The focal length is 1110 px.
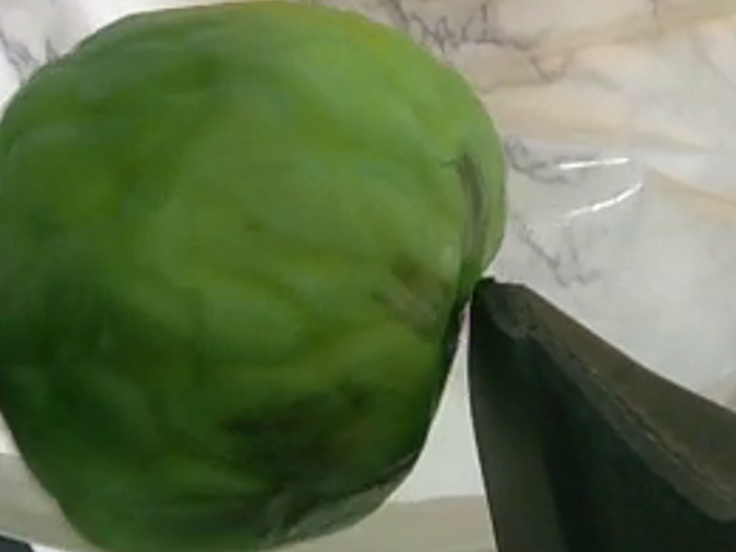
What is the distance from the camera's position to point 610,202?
0.300 metres

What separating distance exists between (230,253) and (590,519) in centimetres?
4.4

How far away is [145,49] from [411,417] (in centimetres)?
5.3

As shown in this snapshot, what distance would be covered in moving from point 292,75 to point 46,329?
0.040 m

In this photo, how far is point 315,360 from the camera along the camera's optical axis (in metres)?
0.120

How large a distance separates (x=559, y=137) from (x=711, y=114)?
3.9cm

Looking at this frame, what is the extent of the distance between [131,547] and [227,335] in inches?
1.25

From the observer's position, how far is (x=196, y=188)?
118 mm

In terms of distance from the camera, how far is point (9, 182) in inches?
4.96

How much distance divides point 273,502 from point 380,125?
0.144ft

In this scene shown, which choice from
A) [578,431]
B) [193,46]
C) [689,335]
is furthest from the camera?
[689,335]

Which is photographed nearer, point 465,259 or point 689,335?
point 465,259

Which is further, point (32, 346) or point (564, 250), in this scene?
point (564, 250)

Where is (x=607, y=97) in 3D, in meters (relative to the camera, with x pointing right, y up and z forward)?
(0.063, 0.048, 0.300)

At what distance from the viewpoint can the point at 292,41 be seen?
129 mm

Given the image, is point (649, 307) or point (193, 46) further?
point (649, 307)

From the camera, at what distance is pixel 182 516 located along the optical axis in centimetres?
12.5

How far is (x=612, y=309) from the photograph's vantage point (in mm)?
300

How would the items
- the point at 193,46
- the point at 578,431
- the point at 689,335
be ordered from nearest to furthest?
the point at 578,431 < the point at 193,46 < the point at 689,335

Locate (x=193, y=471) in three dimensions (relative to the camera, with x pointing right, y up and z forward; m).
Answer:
(-0.019, -0.021, 0.122)

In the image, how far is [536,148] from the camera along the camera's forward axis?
0.306 metres

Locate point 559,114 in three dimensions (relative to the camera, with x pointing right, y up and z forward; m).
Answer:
(0.051, 0.044, 0.304)

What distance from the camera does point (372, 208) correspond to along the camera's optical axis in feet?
0.401
